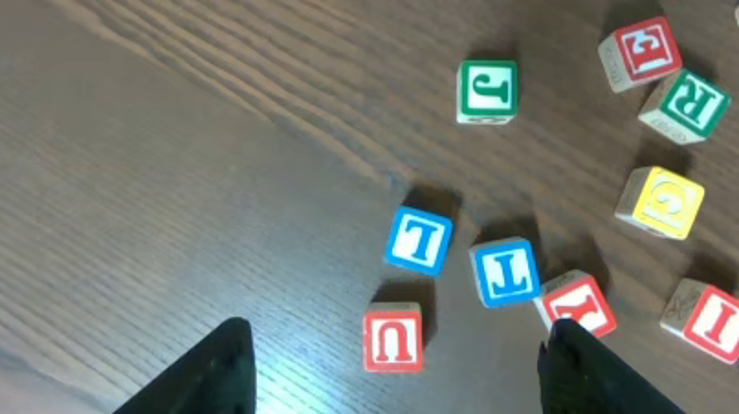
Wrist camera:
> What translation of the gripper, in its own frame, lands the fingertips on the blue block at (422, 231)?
0.6 inches to the right / 4.2 inches down / 7.5 inches forward
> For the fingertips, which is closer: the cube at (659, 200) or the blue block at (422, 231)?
the blue block
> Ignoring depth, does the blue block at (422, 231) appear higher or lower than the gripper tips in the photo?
higher
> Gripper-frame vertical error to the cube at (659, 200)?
3.6 inches down
